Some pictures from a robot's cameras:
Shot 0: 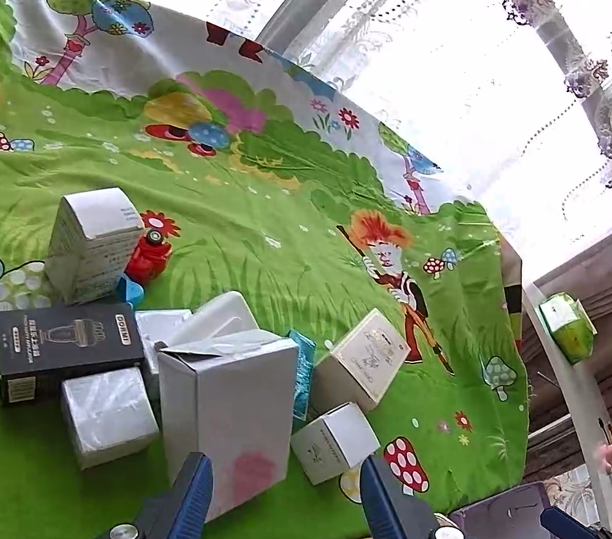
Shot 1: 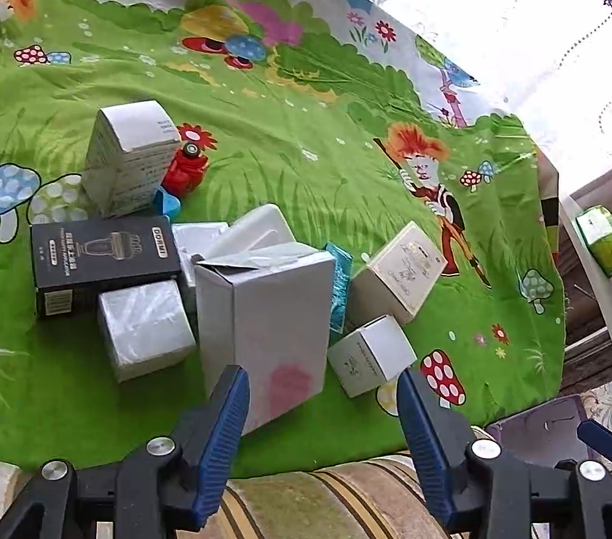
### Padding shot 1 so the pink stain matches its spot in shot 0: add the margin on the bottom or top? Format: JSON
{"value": "top"}

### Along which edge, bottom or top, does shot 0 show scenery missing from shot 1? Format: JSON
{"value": "top"}

